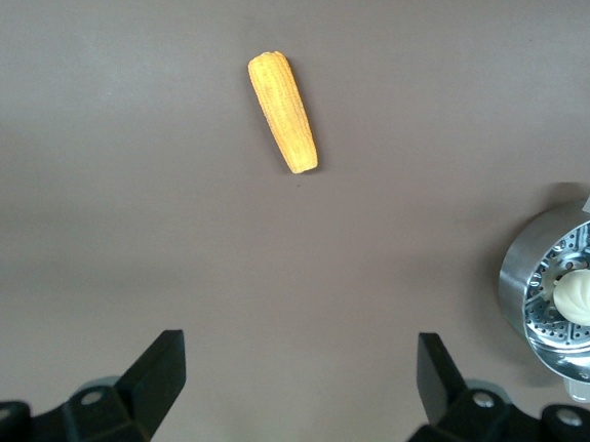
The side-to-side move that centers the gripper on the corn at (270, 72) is 6 centimeters to the left.
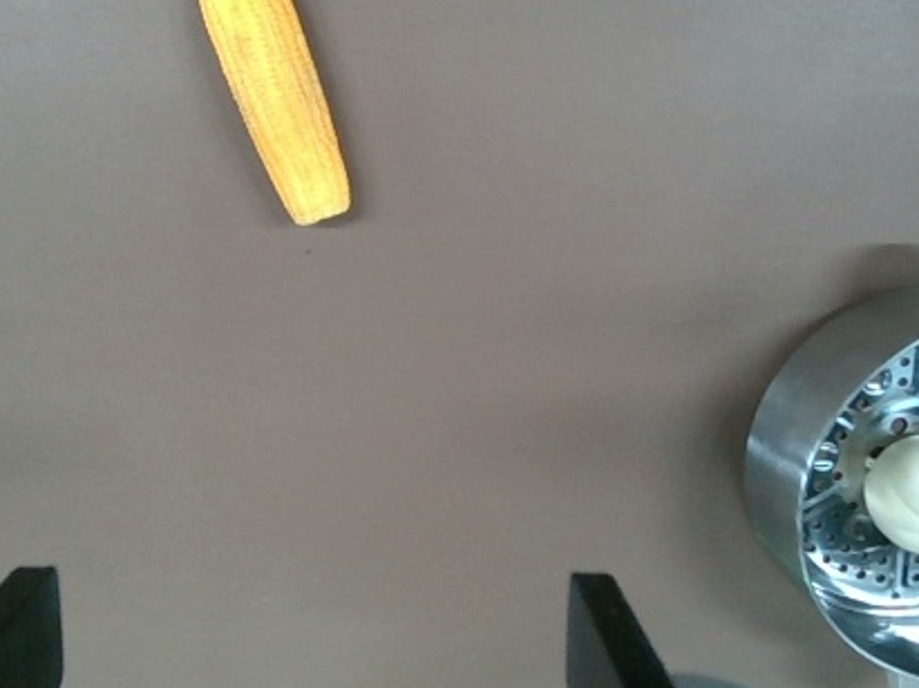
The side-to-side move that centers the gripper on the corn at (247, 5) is 6 centimeters to the left.
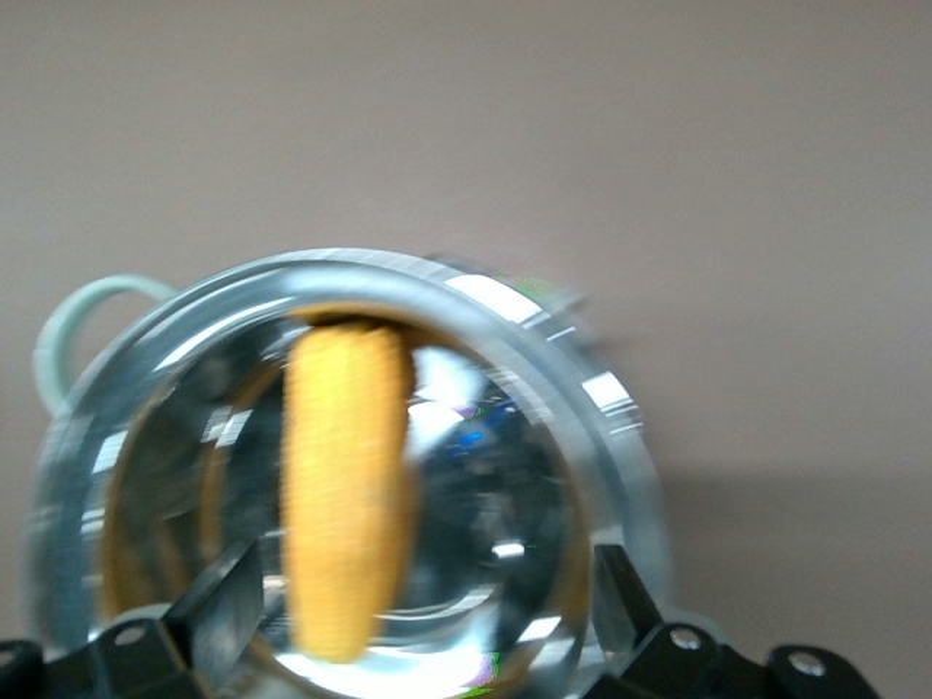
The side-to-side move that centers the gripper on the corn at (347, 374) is 3 centimeters to the left.
